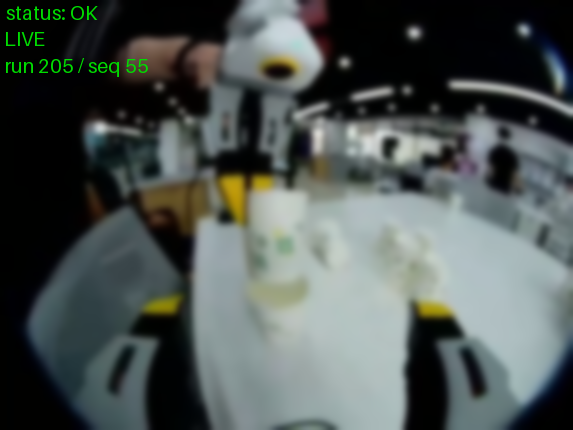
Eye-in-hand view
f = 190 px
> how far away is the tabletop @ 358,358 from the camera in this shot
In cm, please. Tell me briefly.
17.1 centimeters, roughly.
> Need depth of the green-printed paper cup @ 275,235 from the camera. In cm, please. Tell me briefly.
Roughly 16.4 centimeters.
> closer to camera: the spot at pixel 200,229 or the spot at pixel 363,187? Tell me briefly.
the spot at pixel 200,229
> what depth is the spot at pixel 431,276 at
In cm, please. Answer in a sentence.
It's 21.2 centimeters away.
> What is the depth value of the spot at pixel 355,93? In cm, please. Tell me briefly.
395.7 centimeters, roughly.
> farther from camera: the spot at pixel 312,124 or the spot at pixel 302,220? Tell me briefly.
The spot at pixel 312,124.
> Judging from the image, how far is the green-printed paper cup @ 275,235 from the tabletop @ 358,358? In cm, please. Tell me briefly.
roughly 17.8 centimeters
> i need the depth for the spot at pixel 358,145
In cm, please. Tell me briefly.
Roughly 535.6 centimeters from the viewpoint.
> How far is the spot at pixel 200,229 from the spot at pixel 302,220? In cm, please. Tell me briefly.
About 44.5 centimeters, straight-line.
